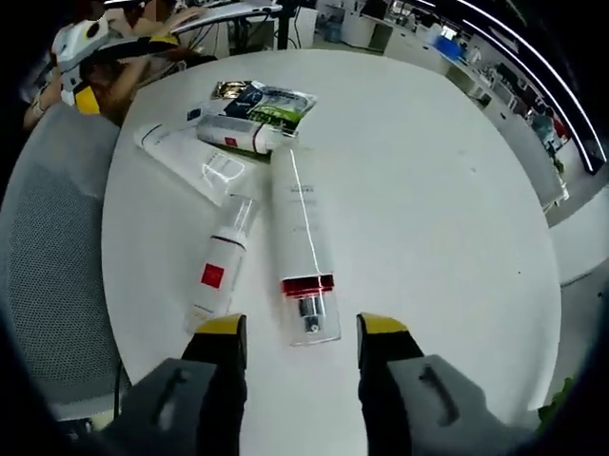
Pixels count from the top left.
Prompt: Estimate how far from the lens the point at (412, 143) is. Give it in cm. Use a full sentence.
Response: The distance between the lens and the point at (412, 143) is 25.6 cm.

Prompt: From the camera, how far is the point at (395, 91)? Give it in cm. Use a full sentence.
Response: Along the camera's viewing axis, the point at (395, 91) is 32.6 cm out.

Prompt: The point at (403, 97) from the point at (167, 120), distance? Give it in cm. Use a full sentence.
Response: The distance of the point at (403, 97) from the point at (167, 120) is about 45.0 cm.

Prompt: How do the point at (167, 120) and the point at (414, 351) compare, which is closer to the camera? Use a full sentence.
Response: Comparing the point at (167, 120) with the point at (414, 351), the nearer to the camera is the point at (414, 351).

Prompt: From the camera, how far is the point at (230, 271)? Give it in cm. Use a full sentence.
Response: From the lens, the point at (230, 271) is about 13.5 cm away.

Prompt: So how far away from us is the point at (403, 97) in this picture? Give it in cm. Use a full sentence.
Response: Relative to the camera, the point at (403, 97) sits at a depth of 32.1 cm.

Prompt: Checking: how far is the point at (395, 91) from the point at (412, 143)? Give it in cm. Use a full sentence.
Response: Going straight from the point at (395, 91) to the point at (412, 143) covers 18.3 cm.

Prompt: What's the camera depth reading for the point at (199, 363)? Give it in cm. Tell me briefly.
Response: The point at (199, 363) is at a depth of 6.0 cm.

